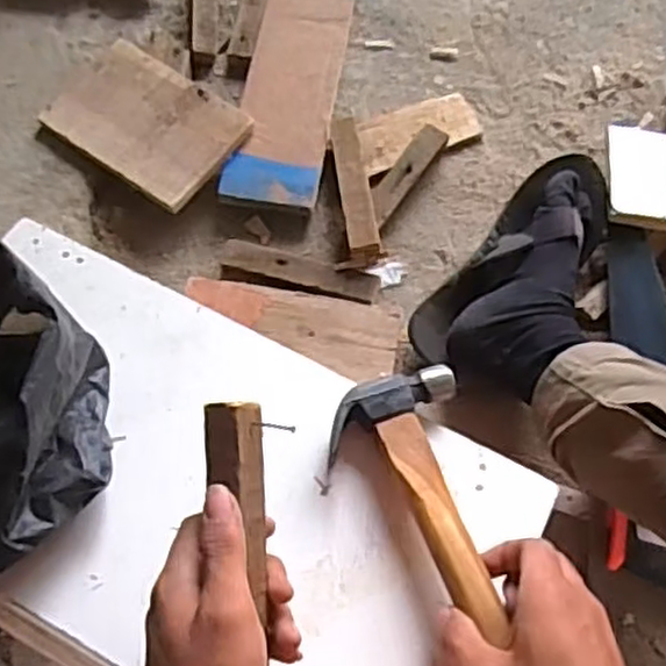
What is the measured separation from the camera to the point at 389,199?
889mm

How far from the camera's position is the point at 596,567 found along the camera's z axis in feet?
2.438

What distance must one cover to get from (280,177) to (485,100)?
27.5 centimetres

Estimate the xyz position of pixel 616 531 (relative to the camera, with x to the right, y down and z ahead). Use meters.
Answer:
(0.258, 0.181, 0.742)

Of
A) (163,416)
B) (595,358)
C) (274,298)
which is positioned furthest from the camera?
(274,298)

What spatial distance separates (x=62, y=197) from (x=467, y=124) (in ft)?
1.541

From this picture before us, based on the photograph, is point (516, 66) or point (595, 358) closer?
point (595, 358)

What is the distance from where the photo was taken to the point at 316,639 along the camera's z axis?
18.69 inches

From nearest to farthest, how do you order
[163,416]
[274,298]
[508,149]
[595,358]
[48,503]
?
[48,503] < [163,416] < [595,358] < [274,298] < [508,149]

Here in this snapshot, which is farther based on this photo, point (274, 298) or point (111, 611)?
point (274, 298)

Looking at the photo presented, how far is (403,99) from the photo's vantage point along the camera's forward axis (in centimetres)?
98.0

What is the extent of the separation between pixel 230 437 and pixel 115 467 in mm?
148

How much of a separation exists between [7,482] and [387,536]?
22.4 cm

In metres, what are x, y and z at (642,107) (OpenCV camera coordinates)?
(0.372, -0.272, 0.979)

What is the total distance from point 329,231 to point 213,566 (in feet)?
1.880

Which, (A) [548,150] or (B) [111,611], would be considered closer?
(B) [111,611]

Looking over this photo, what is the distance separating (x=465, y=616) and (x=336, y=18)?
788 mm

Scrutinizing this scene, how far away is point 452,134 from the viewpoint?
945 mm

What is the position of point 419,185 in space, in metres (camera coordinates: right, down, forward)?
(0.096, -0.166, 0.911)

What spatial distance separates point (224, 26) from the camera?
1.026 metres

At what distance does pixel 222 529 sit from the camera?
1.271ft

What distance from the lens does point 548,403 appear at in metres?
0.717

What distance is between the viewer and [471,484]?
20.50 inches
